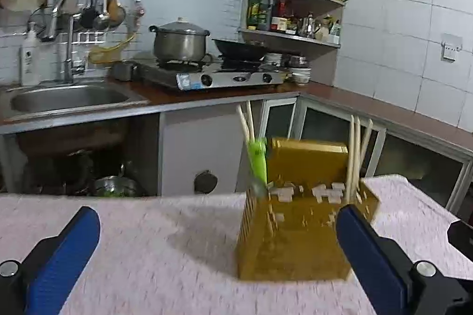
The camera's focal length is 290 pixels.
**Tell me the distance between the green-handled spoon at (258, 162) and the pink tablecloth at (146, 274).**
About 7.6 inches apart.

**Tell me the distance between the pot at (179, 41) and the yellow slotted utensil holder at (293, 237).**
About 42.2 inches apart.

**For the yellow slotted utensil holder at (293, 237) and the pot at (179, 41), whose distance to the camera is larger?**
My answer is the pot.

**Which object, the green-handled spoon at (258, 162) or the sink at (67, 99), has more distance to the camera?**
The sink.

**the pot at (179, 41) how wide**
9.5 inches

